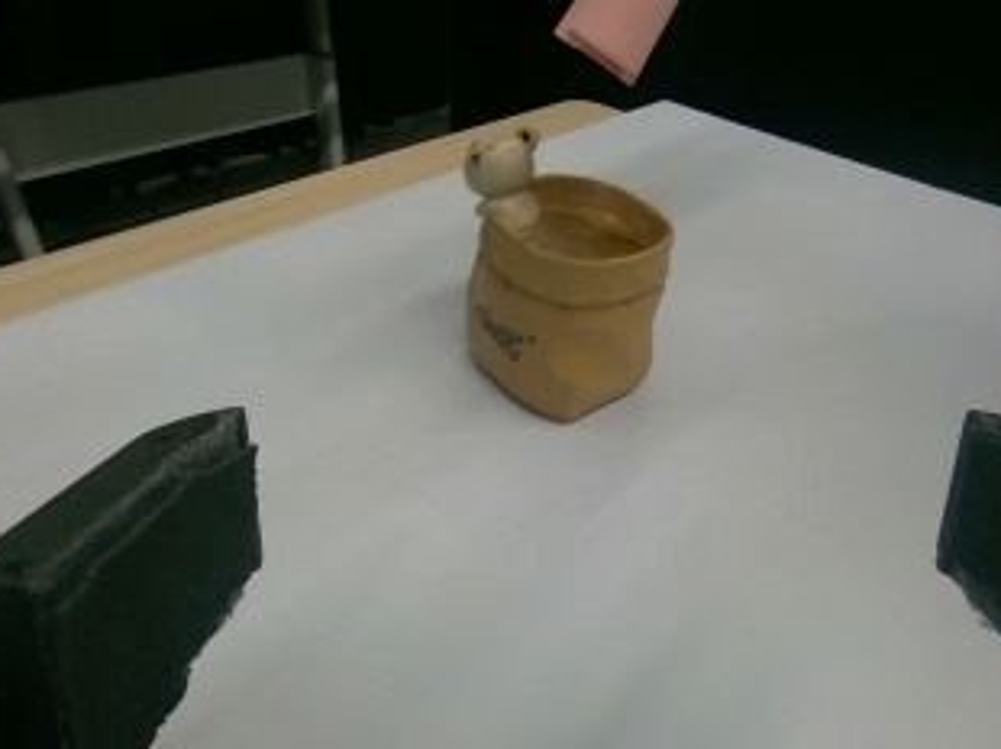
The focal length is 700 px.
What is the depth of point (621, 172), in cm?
51.1
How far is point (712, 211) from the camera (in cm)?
46.9
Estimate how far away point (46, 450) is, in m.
0.26
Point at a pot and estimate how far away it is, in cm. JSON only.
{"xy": [569, 311], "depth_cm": 25.8}
